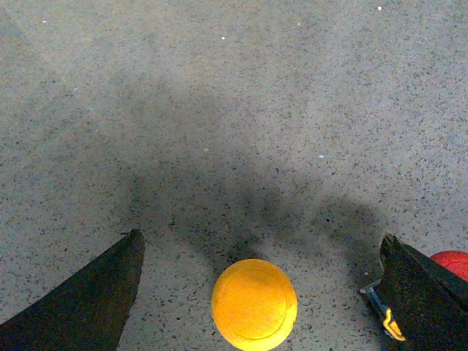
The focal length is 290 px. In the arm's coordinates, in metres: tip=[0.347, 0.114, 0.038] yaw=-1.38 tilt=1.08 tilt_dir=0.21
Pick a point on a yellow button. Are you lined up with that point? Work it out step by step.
Yellow button: at (254, 303)
Going straight down, the gripper lands at: (254, 269)
Gap right in the image ~ 0.000 m
Gap up in the image ~ -0.014 m
Image right, in the arm's axes = (cos(yaw), sin(yaw)) = (cos(-1.38), sin(-1.38)) = (0.190, -0.982)
Image up, in the arm's axes = (-sin(yaw), cos(yaw)) = (0.982, 0.190)
Move = gap right * image right + gap up * image up = 0.000 * (0.190, -0.982) + (-0.014) * (0.982, 0.190) = (-0.014, -0.003) m
Goal = tip + move = (0.347, 0.114) + (-0.014, -0.003) = (0.333, 0.111) m
Length of the move = sqrt((-0.014)**2 + (-0.003)**2) = 0.014 m
Lined up (within 0.02 m)? 0.014 < 0.02, so yes
